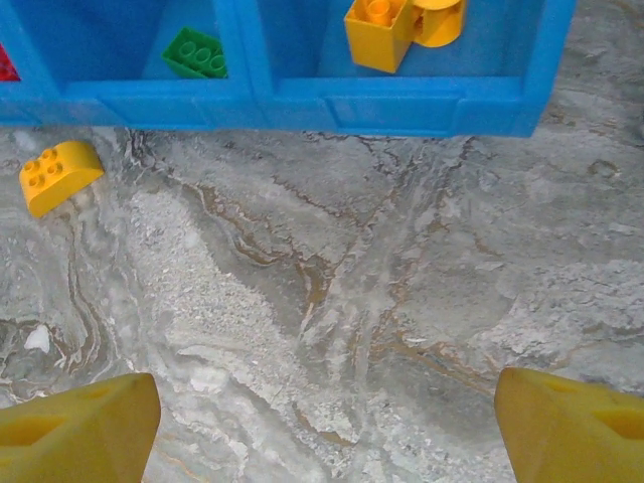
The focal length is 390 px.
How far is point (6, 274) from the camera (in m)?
0.29
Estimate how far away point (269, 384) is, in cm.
22.6
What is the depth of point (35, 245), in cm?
29.7
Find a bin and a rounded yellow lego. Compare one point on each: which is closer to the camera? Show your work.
Bin: at (403, 102), depth ~ 20.4 cm
Rounded yellow lego: at (58, 173), depth ~ 28.6 cm
Depths: 20.4 < 28.6
Closer: bin
